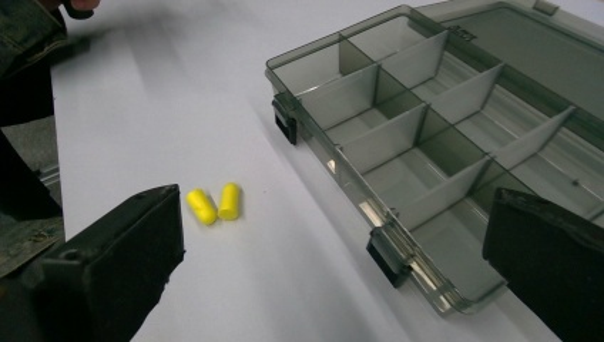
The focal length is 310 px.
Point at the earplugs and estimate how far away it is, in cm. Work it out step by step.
Position in the image: (204, 208)
Opposite edges: (190, 191), (212, 221)
Size in pixels = √((212 - 190)² + (221 - 191)²) = 37 px
Real size ≈ 2.5 cm
Depth = focal length × real size / size in pixels = 310 × 2.5 / 37 = 20.9 cm
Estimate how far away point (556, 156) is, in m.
0.198
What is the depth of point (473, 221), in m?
0.183
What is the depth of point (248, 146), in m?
0.238
